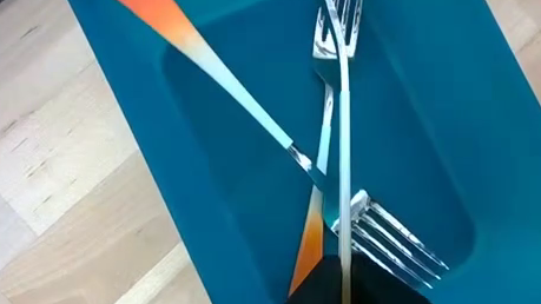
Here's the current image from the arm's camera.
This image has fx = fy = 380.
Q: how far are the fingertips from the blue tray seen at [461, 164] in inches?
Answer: 4 in
